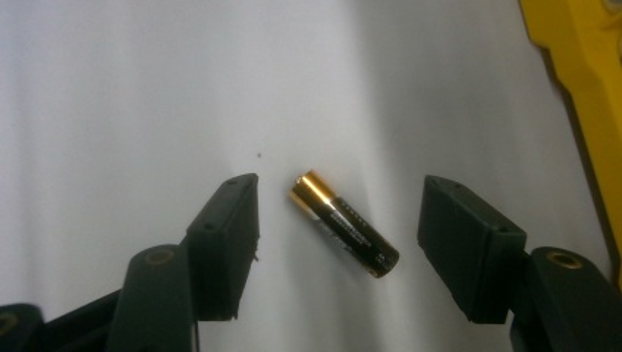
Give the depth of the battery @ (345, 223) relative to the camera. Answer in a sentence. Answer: The range from the camera to the battery @ (345, 223) is 0.122 m.
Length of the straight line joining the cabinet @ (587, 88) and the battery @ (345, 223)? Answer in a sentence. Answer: The distance of the cabinet @ (587, 88) from the battery @ (345, 223) is about 0.122 m.
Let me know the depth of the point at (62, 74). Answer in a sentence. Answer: The distance from the camera to the point at (62, 74) is 0.133 m.
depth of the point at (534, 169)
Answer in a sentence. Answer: The point at (534, 169) appears at a camera distance of 0.149 m.
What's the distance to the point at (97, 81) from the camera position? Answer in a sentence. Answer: From the viewpoint of this photo, the point at (97, 81) is 0.134 m away.
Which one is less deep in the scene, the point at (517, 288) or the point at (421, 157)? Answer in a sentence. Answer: Of the point at (517, 288) and the point at (421, 157), the camera is closer to the point at (517, 288).
